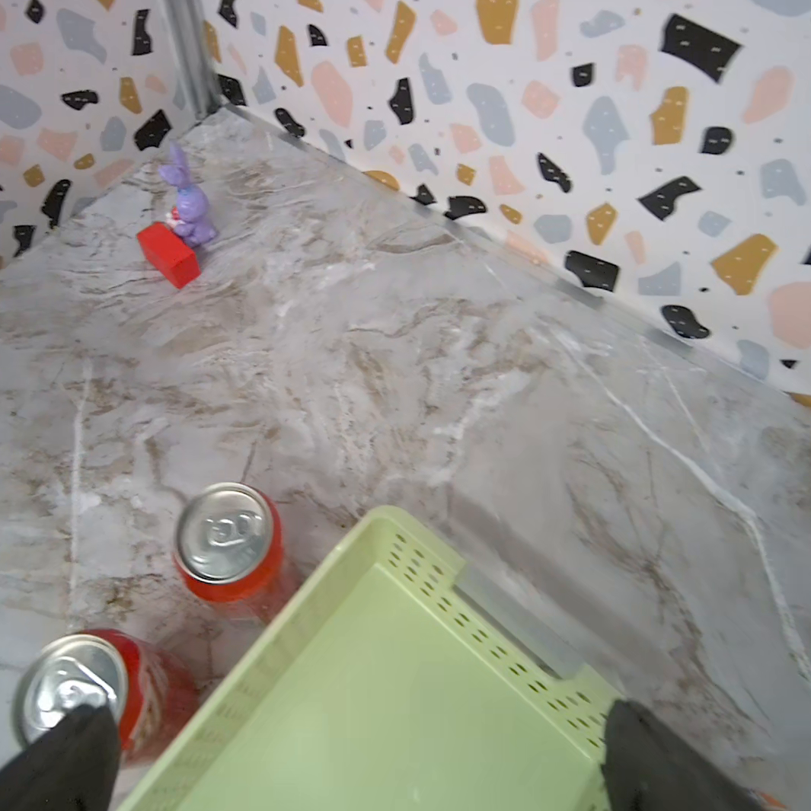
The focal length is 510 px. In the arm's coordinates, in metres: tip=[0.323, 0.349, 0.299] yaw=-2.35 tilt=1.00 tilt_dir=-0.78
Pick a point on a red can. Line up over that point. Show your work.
Red can: at (231, 561)
Spot straight below the gripper: (366, 757)
Gap right in the picture ≈ -0.074 m
Gap up in the picture ≈ 0.084 m
Picture right, in the arm's axes = (cos(yaw), sin(yaw)) = (cos(-2.35), sin(-2.35)) = (-0.703, -0.711)
Picture up, in the arm's axes = (-sin(yaw), cos(yaw)) = (0.711, -0.703)
Move = gap right · picture right + gap up · picture up = -0.074 · (-0.703, -0.711) + 0.084 · (0.711, -0.703) = (0.112, -0.006) m
Goal = tip + move = (0.323, 0.349) + (0.112, -0.006) = (0.435, 0.343) m
Length of the move = √(0.112² + (-0.006)²) = 0.112 m
Lined up to begin with (within 0.02 m)? 0.112 ≥ 0.02, so no
